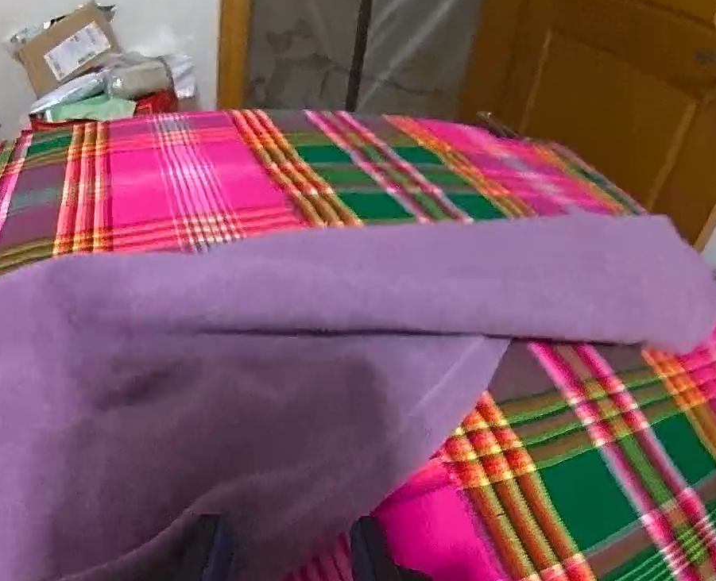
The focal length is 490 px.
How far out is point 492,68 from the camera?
1.419m

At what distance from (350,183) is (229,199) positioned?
0.080 meters

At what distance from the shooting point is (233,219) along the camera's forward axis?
25.0cm

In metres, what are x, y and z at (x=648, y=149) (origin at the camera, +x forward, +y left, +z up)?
(0.879, -0.608, 0.329)

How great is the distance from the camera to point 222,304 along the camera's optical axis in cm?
17.1

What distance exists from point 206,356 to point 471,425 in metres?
0.097

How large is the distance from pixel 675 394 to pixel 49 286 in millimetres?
287

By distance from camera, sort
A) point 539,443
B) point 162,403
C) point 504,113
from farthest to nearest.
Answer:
point 504,113 → point 539,443 → point 162,403

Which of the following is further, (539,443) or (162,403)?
(539,443)

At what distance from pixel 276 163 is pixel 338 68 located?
1286mm

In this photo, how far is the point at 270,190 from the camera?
283 mm

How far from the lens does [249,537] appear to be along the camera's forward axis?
0.116 m

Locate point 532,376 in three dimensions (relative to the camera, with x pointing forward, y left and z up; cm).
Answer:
(19.5, -7.4, -3.3)

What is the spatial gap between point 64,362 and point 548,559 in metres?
0.175

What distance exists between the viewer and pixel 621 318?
23.7 cm

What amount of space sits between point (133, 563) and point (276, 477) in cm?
4.8

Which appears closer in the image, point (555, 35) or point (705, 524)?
point (705, 524)

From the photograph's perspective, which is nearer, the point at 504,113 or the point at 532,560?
the point at 532,560

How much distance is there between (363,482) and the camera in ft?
0.453

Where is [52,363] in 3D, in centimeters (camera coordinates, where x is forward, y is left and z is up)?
(14.5, 10.5, -2.1)

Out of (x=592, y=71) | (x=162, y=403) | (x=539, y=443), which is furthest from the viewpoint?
(x=592, y=71)

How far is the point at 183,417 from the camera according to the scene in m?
0.141

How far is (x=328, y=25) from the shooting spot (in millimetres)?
1342
